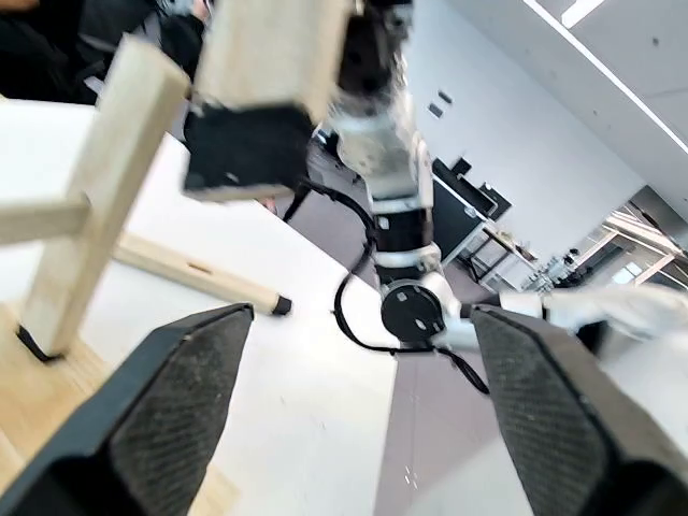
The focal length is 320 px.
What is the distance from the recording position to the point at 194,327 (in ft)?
0.228

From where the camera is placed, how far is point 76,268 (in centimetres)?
22.1

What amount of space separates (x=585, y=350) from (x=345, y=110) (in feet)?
0.677

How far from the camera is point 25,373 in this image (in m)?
0.226

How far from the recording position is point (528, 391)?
6.9cm

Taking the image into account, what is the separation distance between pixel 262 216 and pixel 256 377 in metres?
0.397

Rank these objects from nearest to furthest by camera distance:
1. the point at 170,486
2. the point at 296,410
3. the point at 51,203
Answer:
the point at 170,486
the point at 51,203
the point at 296,410

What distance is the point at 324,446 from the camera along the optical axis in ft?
1.187

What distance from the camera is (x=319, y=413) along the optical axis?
392 millimetres

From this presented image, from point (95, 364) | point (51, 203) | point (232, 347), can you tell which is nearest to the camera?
point (232, 347)

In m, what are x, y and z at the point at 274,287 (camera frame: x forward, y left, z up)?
(0.518, 0.128, -0.007)

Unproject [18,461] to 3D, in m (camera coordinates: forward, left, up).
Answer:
(0.194, 0.206, -0.109)

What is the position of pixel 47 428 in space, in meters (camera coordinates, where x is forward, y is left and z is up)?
(0.215, 0.206, -0.097)

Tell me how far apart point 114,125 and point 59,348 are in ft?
0.575

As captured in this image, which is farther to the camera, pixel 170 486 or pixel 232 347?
pixel 232 347

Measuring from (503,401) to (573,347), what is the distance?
0.024 metres

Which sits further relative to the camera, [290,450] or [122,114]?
[290,450]

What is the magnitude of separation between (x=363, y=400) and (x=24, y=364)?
353 mm

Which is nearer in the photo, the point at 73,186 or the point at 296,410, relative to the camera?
the point at 73,186

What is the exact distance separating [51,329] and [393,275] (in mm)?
278

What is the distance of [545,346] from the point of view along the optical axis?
0.213 ft

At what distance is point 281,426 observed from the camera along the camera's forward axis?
1.140ft

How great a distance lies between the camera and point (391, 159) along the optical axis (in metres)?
0.258
